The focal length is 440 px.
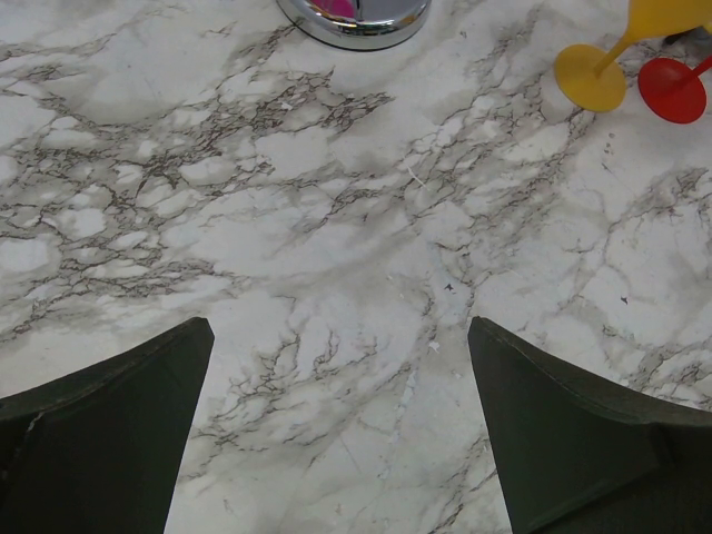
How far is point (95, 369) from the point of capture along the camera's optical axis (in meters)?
0.097

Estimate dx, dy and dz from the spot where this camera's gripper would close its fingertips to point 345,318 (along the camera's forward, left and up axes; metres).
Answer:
(0.169, 0.004, -0.015)

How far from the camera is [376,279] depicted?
0.329 m

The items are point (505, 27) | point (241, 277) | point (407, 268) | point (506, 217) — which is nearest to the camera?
point (241, 277)

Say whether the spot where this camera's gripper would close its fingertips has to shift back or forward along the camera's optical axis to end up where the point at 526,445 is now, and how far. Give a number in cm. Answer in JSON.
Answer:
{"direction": "back", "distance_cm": 4.9}

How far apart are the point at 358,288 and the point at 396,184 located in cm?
9.3

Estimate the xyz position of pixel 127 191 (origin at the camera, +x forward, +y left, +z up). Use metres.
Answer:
(0.315, 0.169, 0.059)

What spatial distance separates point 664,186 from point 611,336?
0.525 ft

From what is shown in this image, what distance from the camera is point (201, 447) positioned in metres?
0.281

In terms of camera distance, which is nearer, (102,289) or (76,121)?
(102,289)

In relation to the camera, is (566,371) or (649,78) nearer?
(566,371)

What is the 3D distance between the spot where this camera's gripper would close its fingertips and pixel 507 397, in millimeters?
60

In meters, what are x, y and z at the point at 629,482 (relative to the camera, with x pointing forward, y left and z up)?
(0.063, -0.039, -0.031)

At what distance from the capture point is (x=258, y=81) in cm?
35.5

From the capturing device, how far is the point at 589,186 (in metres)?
0.383

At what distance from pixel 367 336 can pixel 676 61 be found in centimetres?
42.8

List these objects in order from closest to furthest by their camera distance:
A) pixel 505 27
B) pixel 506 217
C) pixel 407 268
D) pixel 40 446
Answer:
pixel 40 446, pixel 407 268, pixel 506 217, pixel 505 27

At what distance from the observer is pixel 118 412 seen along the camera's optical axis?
0.092 metres

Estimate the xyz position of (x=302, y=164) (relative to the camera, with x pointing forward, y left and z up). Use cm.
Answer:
(34.3, 4.5, 8.5)

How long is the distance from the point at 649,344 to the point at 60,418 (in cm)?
40.3

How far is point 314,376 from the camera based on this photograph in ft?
0.997

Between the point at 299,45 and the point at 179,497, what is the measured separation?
35.7 centimetres

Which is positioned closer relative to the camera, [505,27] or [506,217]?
[506,217]

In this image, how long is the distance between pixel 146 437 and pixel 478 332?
0.099 m

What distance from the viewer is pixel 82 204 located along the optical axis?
30.7 centimetres

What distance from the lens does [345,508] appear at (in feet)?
0.937

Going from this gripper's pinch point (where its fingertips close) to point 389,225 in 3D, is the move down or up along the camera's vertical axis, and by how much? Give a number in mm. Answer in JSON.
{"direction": "up", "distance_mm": 56}
